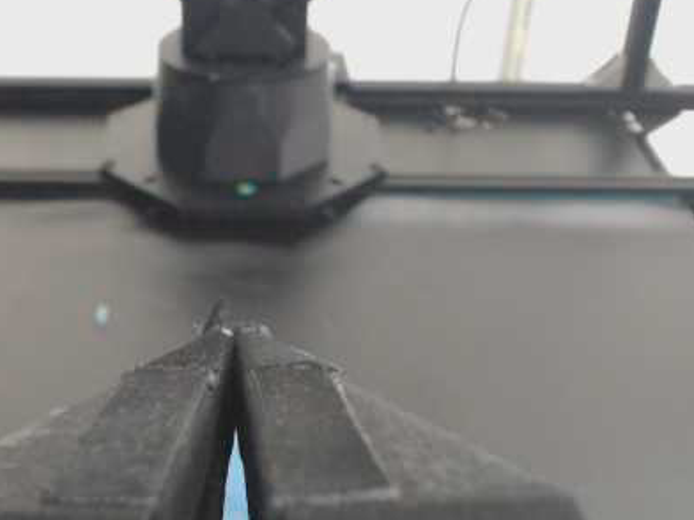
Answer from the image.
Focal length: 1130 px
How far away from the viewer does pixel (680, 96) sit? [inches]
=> Approx. 40.2 inches
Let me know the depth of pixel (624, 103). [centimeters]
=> Approx. 101.6 centimeters
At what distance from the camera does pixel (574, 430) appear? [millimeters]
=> Approx. 594 millimeters
